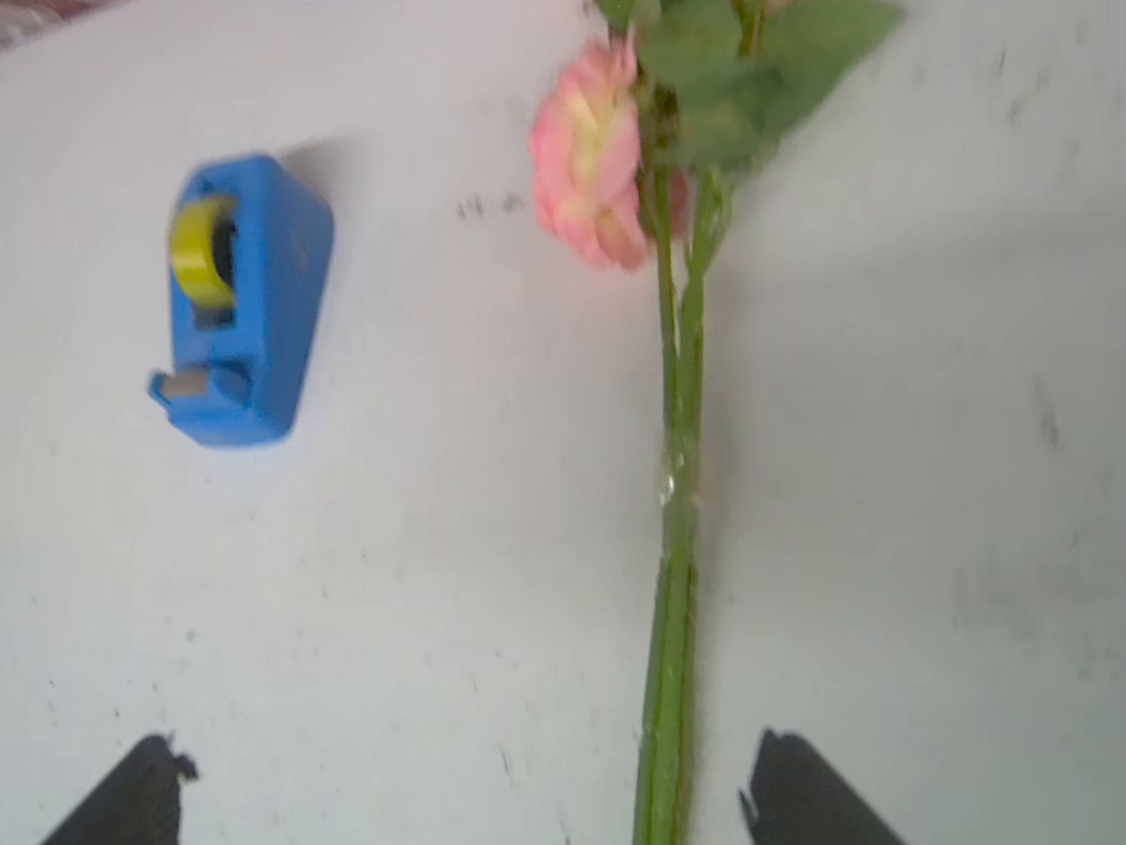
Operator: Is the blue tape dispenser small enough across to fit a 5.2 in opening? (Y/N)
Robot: Y.
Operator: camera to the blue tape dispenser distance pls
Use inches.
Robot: 13.0
